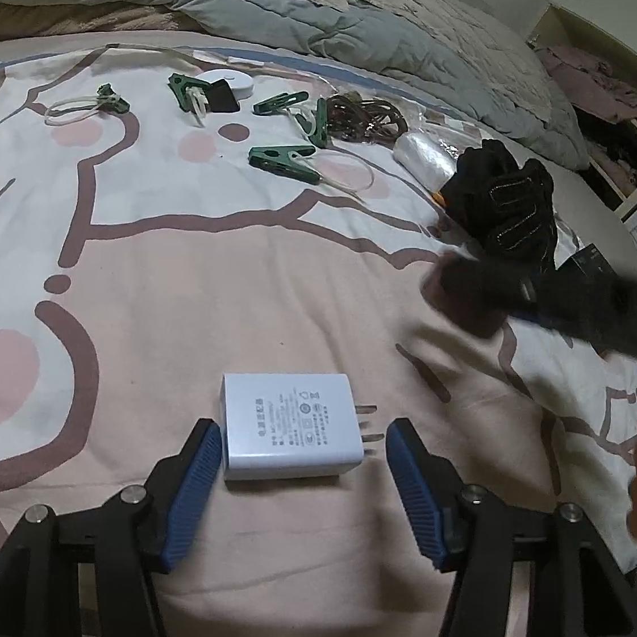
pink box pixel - not visible
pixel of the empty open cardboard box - no empty open cardboard box in this image
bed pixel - (191, 300)
